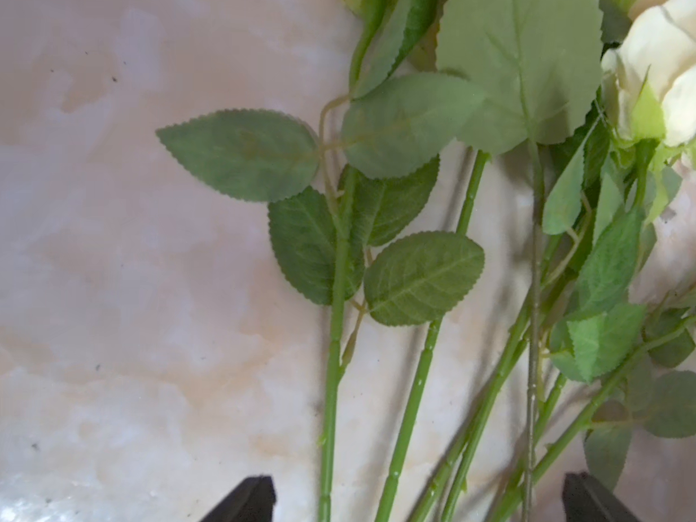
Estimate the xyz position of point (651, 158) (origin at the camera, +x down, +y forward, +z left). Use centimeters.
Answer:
(-4.6, 16.1, -14.5)

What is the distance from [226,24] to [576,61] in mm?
136

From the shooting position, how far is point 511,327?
0.181 meters

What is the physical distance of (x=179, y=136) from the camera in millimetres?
151

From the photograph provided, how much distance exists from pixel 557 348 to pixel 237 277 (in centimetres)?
15.2

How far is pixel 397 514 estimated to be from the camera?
0.165 m

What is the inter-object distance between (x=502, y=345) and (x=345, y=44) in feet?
0.495

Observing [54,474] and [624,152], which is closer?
[54,474]

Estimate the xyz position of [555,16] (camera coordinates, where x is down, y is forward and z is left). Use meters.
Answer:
(-0.086, 0.134, -0.078)

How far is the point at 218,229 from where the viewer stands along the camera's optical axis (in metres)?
0.153

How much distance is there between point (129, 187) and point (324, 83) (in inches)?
3.21

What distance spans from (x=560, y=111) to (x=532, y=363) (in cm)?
11.4

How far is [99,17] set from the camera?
0.148m

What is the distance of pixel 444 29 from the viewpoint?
134mm

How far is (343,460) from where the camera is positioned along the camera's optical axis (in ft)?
0.525

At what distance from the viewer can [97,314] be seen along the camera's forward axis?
142 millimetres

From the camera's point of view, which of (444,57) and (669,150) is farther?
(669,150)

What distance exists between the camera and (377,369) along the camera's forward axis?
166 millimetres

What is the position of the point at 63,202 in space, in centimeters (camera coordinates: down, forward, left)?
(-1.7, 14.2, 8.8)

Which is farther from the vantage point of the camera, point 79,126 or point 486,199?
point 486,199

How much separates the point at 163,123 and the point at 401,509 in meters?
0.174
